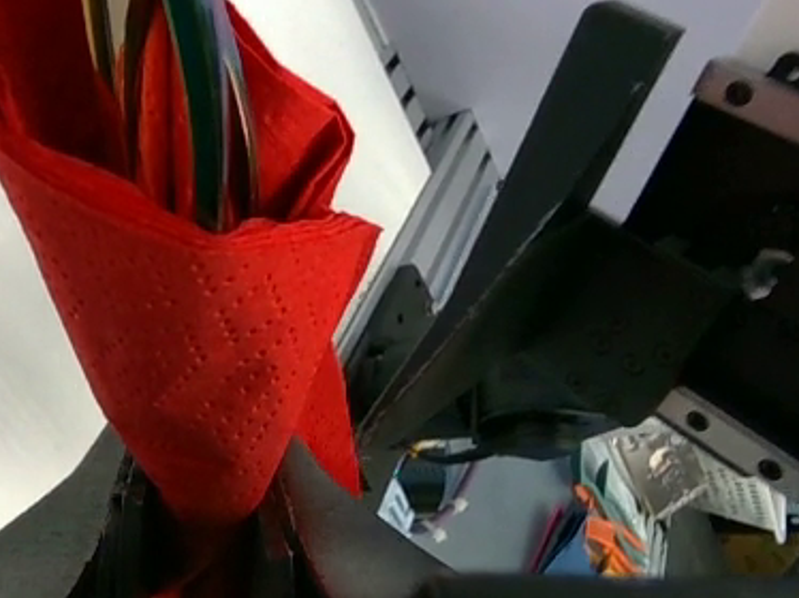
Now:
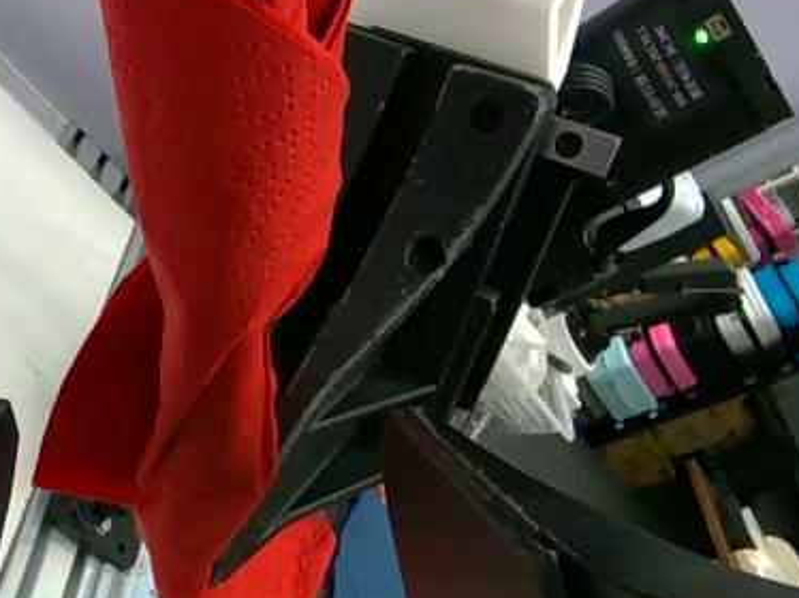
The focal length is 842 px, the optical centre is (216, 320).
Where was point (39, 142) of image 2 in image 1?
[367, 58]
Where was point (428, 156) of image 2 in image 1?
moved
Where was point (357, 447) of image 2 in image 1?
moved
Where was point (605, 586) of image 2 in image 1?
on the gripper
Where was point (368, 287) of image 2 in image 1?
moved
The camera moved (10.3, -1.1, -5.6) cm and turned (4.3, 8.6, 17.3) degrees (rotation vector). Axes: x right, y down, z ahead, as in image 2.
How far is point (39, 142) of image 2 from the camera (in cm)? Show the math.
In image 1: (367, 58)
Lens distortion: small
With the camera's turn undone = (367, 58) rotated by (-4.3, -8.6, -17.3) degrees = (167, 114)
Disparity in x = 167 − 39 = 128 px
Pixels from centre = 167 − 216 = -49 px
Depth = (focal length × move right − pixels from centre × move ahead) / disparity = (842 × 10.3 − (-49) × (-5.6)) / 128 = (8672.6 − 274.4) / 128 = 8398.2 / 128 = 65.6 cm
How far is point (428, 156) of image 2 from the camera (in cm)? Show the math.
In image 1: it moved, so can't triangulate
Depth ≈ 18.2 cm
